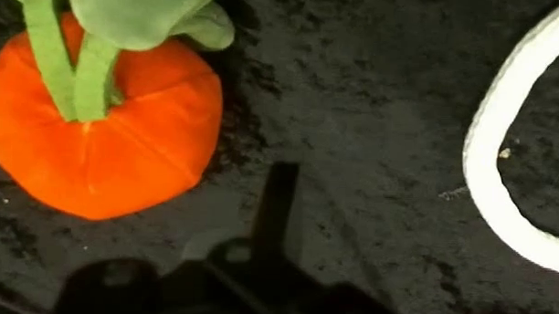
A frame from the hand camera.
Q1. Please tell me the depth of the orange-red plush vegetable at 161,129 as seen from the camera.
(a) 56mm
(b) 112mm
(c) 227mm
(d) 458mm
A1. c

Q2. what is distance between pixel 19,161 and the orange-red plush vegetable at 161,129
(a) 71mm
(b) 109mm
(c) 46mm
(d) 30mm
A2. c

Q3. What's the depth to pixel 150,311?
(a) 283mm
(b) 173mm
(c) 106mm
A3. c

